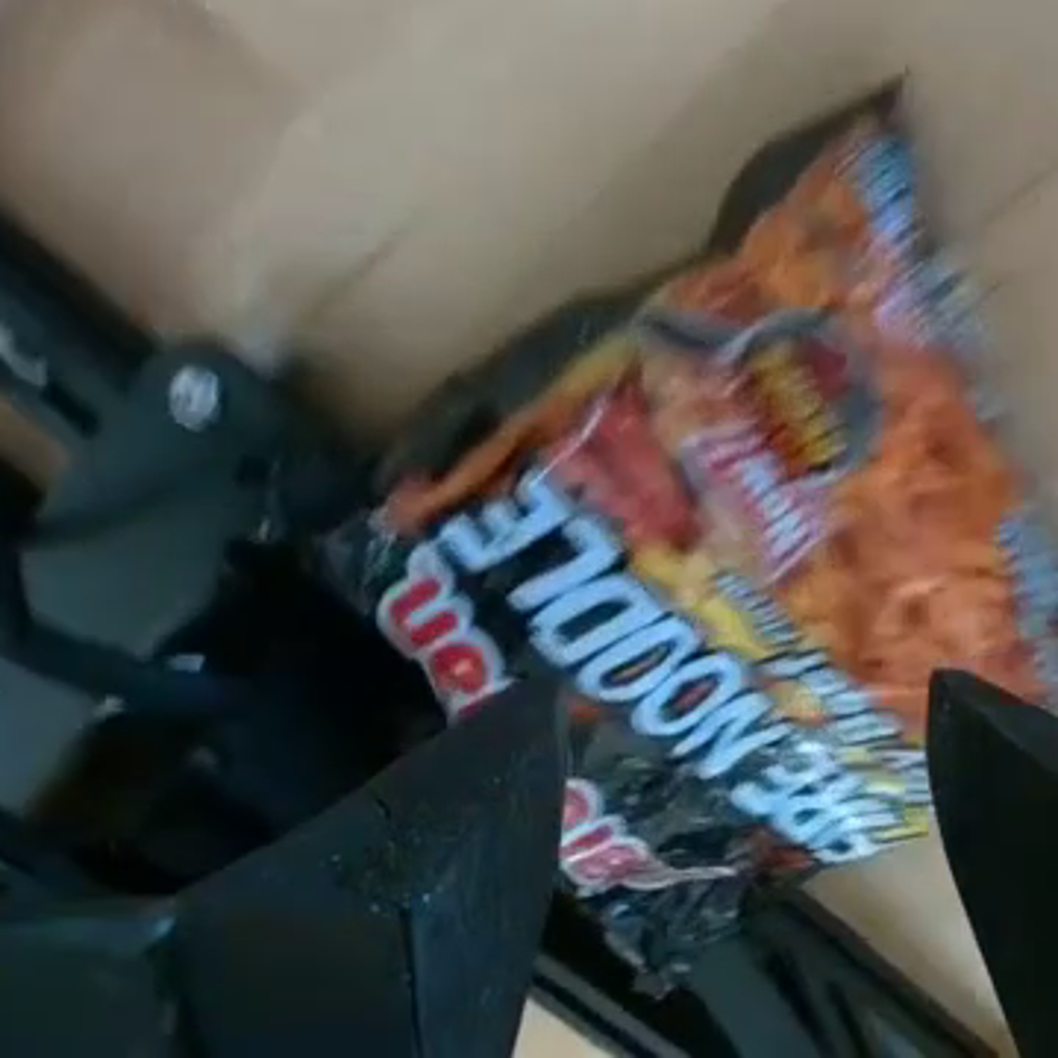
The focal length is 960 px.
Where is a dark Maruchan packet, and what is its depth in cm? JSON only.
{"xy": [700, 527], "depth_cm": 13.9}
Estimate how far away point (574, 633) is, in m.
0.144
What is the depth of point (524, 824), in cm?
8.4
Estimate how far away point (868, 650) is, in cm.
14.8
